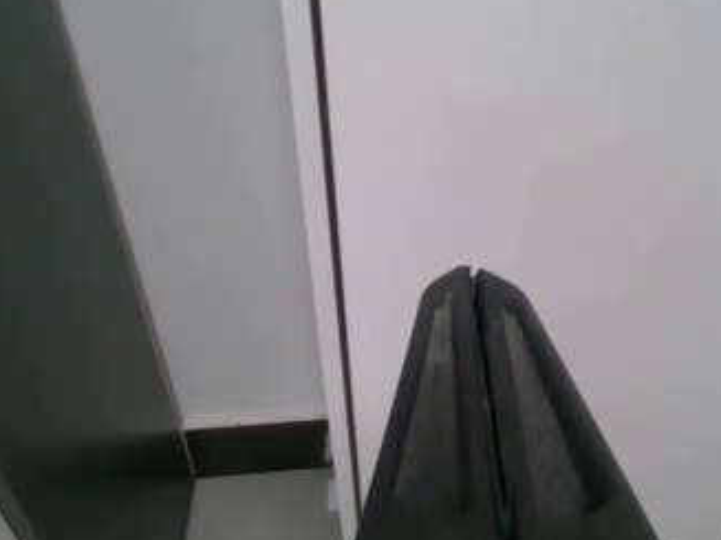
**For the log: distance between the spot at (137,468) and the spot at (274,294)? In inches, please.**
~7.6 inches

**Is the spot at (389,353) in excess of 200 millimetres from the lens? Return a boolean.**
True

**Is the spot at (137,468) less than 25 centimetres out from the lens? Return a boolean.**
False

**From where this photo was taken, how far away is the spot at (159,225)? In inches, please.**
~24.9 inches

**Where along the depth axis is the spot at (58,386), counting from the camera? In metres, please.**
~0.475 metres

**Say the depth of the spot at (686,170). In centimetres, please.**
~30.2 centimetres

